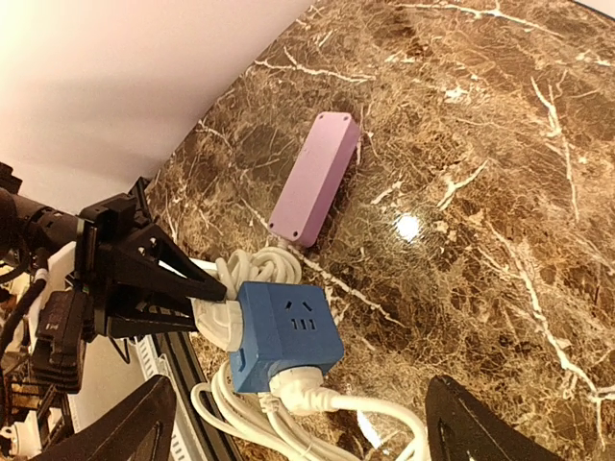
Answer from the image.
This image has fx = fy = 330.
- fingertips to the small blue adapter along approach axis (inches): 3.6
